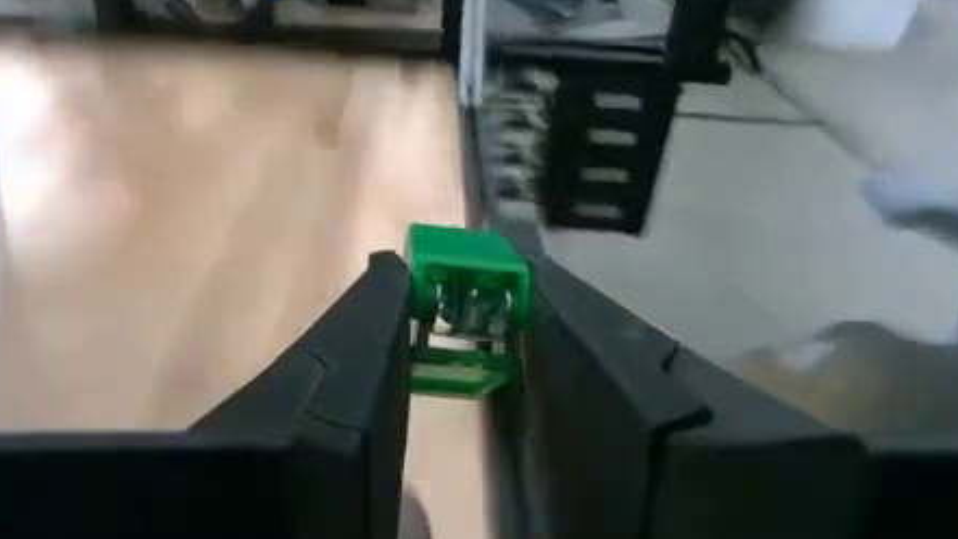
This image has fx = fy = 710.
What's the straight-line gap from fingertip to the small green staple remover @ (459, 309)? That's about 1.1 cm.
